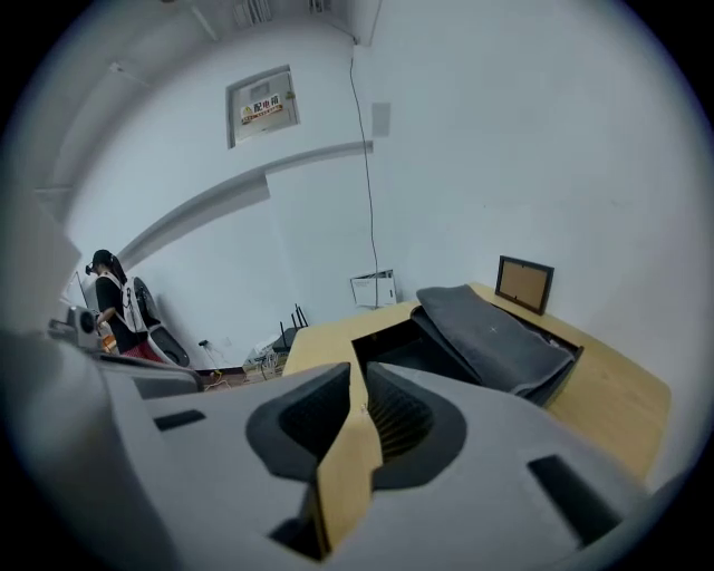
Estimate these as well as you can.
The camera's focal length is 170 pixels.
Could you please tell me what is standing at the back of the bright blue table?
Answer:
The table is light wood-coloured, not blue.
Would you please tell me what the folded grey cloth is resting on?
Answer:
The grey cloth is resting on an open black container.
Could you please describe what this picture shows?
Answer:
It shows a white-walled room seen past a gripper, with a table holding several items and a person wearing a headset off to the left.
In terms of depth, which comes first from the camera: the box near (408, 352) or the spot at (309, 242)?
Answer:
the box near (408, 352)
